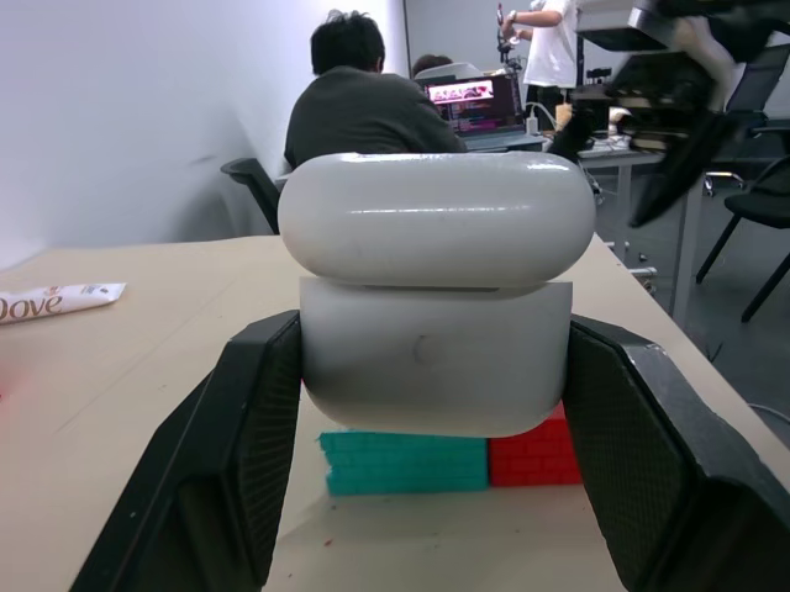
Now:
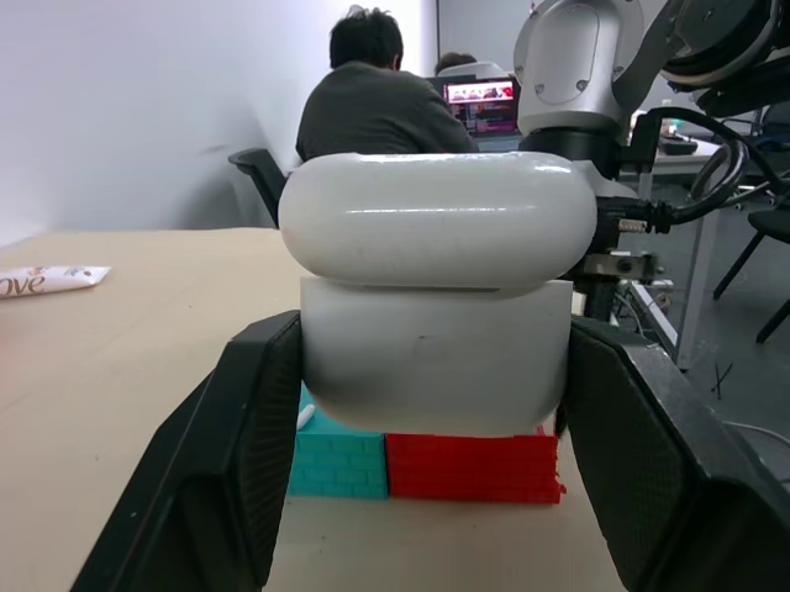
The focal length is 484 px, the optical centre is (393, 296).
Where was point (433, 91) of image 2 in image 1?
[421, 93]
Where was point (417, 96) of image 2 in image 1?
[406, 98]
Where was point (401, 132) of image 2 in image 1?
[392, 133]
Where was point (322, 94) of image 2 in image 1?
[310, 99]
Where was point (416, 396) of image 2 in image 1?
moved
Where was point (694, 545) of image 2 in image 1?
on the gripper
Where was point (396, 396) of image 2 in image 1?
moved
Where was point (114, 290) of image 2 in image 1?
[131, 306]
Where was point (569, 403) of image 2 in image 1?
on the gripper
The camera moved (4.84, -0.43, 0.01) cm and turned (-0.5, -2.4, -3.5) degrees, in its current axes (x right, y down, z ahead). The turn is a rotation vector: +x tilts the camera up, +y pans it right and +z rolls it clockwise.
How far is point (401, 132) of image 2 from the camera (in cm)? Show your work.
In image 1: (392, 133)
Lens distortion: small
Without the rotation = (392, 133) rotated by (0.5, 2.4, 3.5) degrees = (422, 129)
Disparity in x = 422 - 401 = 21 px
Pixels from centre = 422 - 393 = 29 px
Depth = (focal length * move right - pixels from centre * move ahead) / disparity = (484 * 4.84 - 29 * 0.01) / 21 = (2342.56 - 0.29) / 21 = 2342.27 / 21 = 111.5 cm
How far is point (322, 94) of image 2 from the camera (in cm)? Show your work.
In image 1: (310, 99)
Lens distortion: small
Without the rotation = (310, 99) rotated by (0.5, 2.4, 3.5) degrees = (343, 91)
Disparity in x = 343 - 322 = 21 px
Pixels from centre = 343 - 393 = -50 px
Depth = (focal length * move right - pixels from centre * move ahead) / disparity = (484 * 4.84 - (-50) * 0.01) / 21 = (2342.56 - (-0.5)) / 21 = 2343.06 / 21 = 111.6 cm
